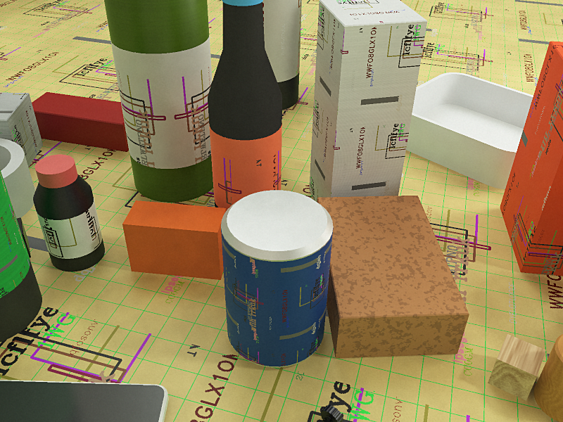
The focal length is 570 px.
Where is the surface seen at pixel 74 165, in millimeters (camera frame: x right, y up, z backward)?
(-165, 36, -454)

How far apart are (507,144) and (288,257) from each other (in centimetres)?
43.1

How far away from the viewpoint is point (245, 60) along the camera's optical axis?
422 mm

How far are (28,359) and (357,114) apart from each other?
0.32 metres

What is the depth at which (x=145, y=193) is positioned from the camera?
1.899 feet

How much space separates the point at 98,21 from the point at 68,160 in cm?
64.7

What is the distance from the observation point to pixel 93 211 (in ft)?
1.57

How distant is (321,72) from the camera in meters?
0.50

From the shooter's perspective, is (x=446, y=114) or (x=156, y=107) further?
(x=446, y=114)

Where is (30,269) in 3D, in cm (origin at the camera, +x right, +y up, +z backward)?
(-19.3, -4.5, -43.9)

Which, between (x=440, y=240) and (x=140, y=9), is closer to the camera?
(x=140, y=9)

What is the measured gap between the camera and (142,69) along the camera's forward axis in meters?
0.49

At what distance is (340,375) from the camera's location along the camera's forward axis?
0.41 m

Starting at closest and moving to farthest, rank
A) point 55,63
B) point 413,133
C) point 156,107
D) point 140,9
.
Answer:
point 140,9 → point 156,107 → point 413,133 → point 55,63

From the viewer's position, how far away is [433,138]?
632 millimetres

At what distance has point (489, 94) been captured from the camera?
71.8cm

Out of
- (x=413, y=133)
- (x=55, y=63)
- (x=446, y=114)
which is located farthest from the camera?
(x=55, y=63)

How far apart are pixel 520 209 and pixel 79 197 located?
1.249ft

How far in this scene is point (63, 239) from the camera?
0.47 m

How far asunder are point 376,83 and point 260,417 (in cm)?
27.1

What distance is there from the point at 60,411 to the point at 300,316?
169 mm

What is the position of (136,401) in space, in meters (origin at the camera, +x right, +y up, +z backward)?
(-0.097, -0.127, -0.378)

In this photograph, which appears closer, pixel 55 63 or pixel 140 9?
pixel 140 9
